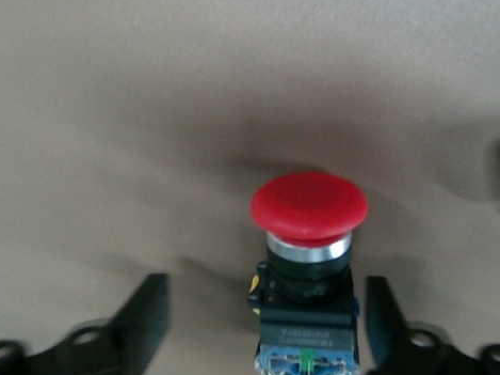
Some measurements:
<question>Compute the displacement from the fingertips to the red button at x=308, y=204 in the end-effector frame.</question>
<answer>right 1.4 centimeters, up 4.4 centimeters and back 2.8 centimeters</answer>
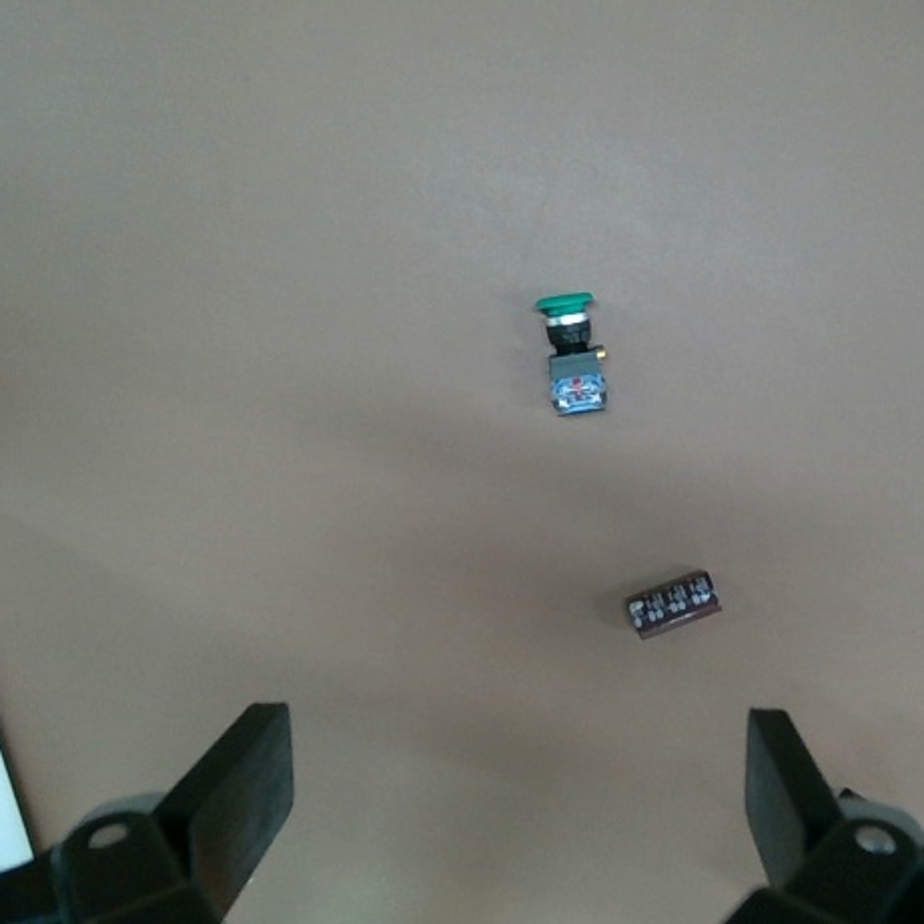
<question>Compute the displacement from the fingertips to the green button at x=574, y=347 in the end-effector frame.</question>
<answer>right 1.2 centimeters, up 8.3 centimeters and forward 37.0 centimeters</answer>
